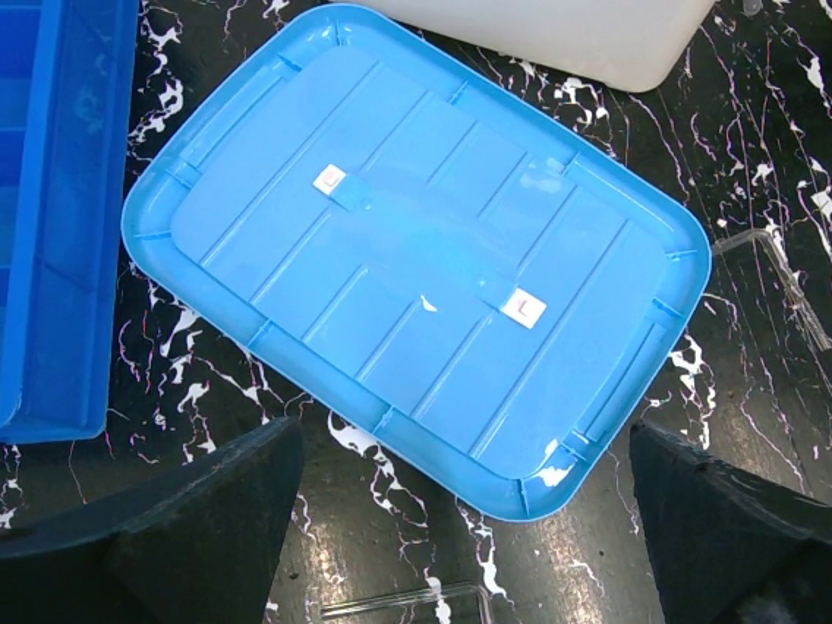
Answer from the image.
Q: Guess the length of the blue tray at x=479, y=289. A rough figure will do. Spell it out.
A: thirty-four centimetres
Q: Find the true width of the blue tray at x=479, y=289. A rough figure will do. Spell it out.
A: twenty-four centimetres
